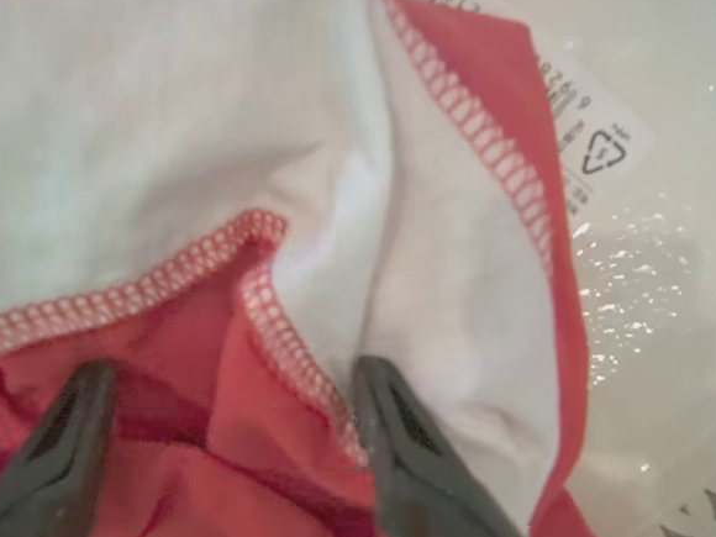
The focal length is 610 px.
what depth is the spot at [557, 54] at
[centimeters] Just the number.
14
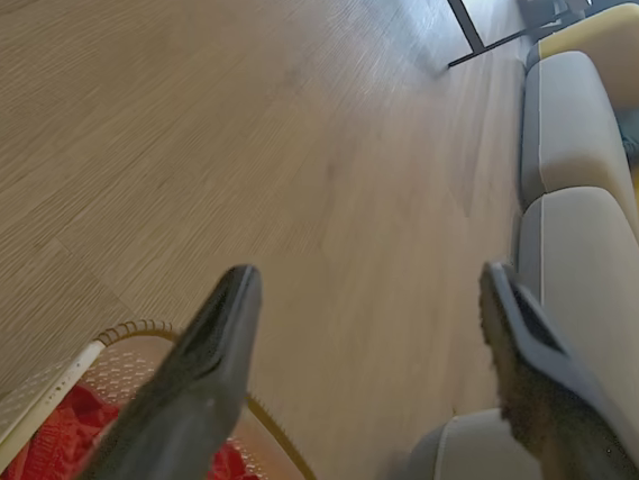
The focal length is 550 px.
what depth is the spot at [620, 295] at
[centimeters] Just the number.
134
